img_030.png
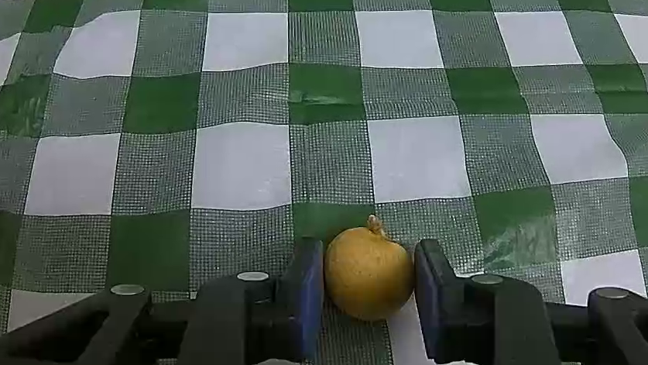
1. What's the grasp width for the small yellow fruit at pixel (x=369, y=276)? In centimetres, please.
The small yellow fruit at pixel (x=369, y=276) is approximately 2.5 cm in width.
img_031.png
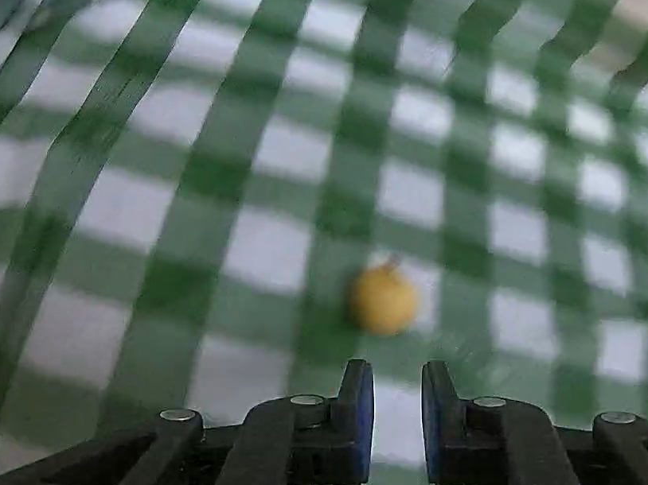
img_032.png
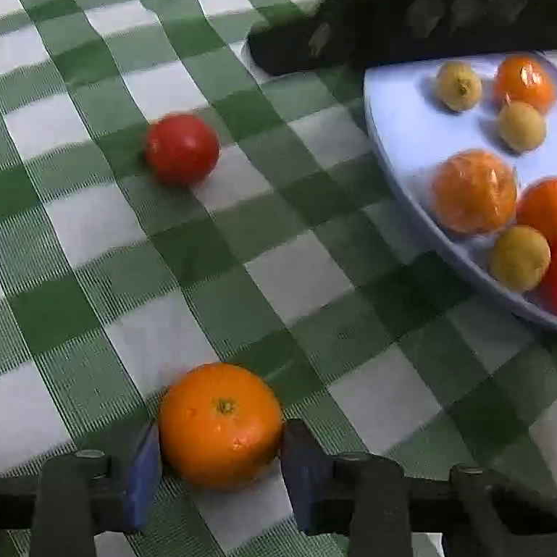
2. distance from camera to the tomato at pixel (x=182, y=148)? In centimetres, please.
From the lens, the tomato at pixel (x=182, y=148) is about 21.1 cm away.
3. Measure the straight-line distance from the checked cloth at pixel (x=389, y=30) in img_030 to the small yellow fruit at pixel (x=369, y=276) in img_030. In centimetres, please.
The distance separating the checked cloth at pixel (x=389, y=30) in img_030 and the small yellow fruit at pixel (x=369, y=276) in img_030 is roughly 12.2 cm.
